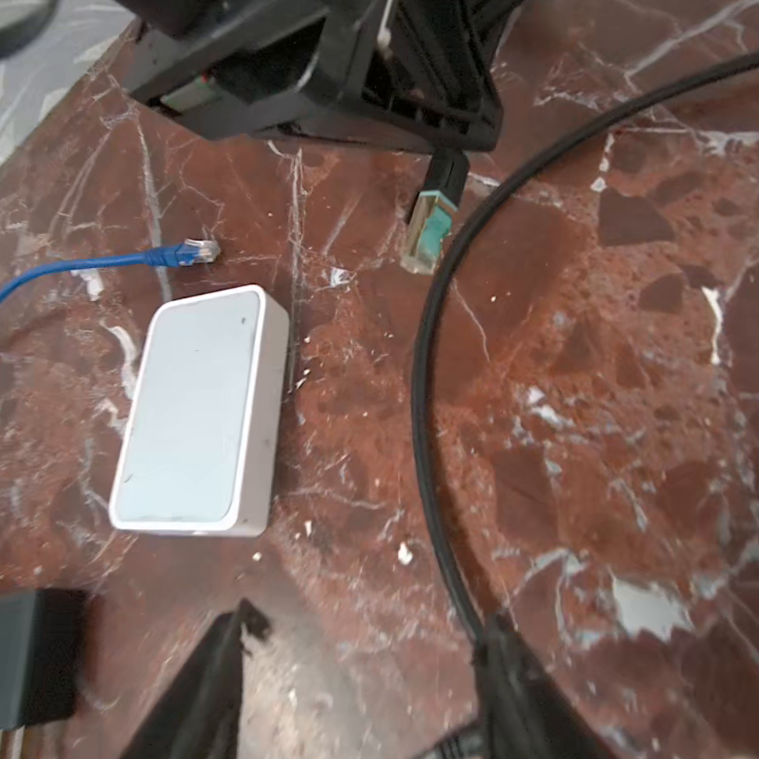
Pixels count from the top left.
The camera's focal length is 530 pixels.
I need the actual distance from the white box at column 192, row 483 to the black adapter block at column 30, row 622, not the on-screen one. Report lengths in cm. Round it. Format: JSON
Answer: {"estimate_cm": 9}
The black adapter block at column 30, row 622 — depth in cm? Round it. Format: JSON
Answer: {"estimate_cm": 22}
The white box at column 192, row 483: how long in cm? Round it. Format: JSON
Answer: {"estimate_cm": 10}
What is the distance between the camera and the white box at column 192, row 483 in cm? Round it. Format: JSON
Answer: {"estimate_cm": 22}
